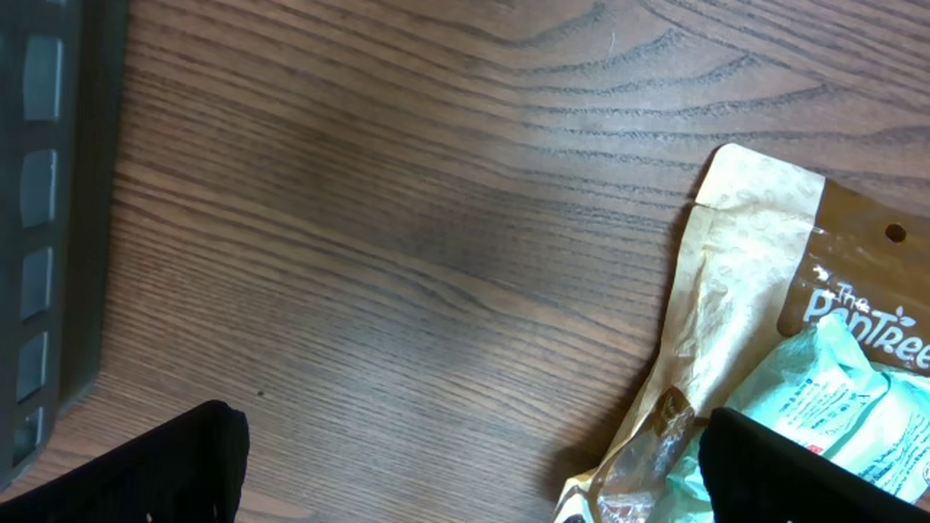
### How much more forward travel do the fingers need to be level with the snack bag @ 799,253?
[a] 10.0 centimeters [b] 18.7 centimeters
[a]

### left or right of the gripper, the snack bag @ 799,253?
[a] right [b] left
[a]

